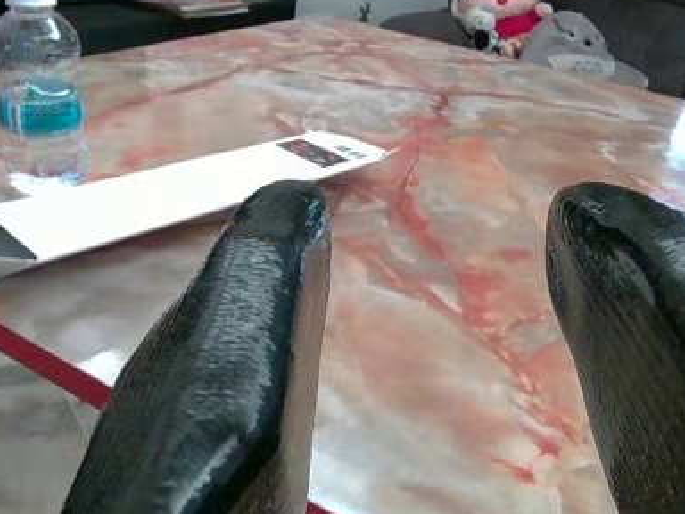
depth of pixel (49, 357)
33.9 cm or so.
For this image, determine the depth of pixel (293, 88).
76.1 cm or so.
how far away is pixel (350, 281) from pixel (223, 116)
Estimated: 29.1 cm.
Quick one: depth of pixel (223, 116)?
Close to 65.2 cm.
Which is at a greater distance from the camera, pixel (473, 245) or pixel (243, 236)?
Pixel (473, 245) sits farther back.
